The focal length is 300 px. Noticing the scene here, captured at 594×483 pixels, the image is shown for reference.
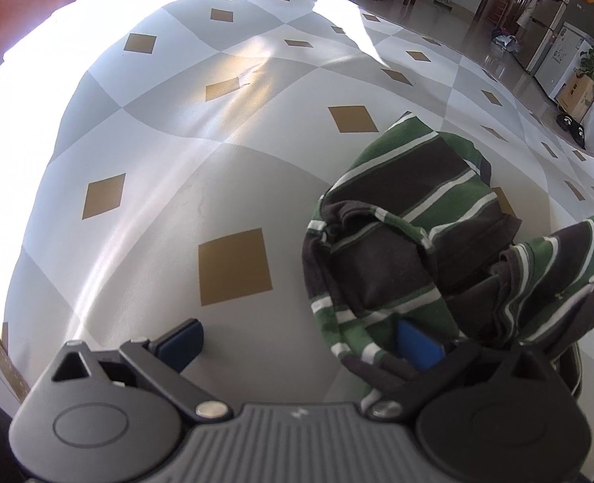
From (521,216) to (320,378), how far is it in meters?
0.264

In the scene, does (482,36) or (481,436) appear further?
(482,36)

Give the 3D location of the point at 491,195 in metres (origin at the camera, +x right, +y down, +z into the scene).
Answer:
(0.160, -0.039, 0.204)

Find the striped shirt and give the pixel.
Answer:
(424,233)

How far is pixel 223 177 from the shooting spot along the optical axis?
8.63 inches

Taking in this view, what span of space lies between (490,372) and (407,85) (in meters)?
0.407

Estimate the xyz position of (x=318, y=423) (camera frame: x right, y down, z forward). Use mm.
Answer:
(4, 39, 55)

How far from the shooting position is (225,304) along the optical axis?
16.4 centimetres

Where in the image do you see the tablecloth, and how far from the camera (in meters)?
(213, 169), 0.226 meters

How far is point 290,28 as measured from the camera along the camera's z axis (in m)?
0.463

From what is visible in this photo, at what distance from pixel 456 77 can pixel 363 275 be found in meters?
0.529

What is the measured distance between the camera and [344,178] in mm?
214

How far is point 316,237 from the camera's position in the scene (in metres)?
0.164

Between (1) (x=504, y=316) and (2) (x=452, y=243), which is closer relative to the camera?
(1) (x=504, y=316)

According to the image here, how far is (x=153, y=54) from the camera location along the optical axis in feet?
1.055

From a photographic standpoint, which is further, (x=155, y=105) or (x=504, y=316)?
(x=155, y=105)

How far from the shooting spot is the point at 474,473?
0.111 feet

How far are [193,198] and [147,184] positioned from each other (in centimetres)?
6.5

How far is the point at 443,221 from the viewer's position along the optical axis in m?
0.202
